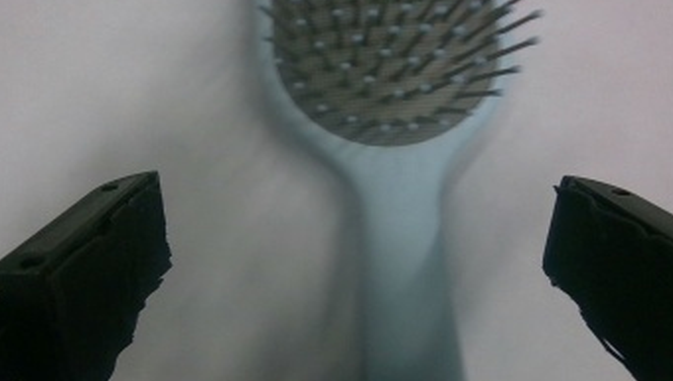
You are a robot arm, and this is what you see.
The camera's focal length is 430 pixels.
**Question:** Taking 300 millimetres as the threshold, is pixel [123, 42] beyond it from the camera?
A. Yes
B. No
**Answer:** B

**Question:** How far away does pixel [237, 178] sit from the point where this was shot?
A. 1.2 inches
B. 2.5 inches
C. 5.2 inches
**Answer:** C

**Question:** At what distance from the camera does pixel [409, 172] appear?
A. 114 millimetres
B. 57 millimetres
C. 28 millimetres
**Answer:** A

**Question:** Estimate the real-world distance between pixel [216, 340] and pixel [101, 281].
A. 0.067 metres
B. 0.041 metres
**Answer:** A

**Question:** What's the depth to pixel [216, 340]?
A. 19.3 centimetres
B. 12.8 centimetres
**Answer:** B

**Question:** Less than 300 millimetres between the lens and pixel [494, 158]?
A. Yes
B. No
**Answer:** A

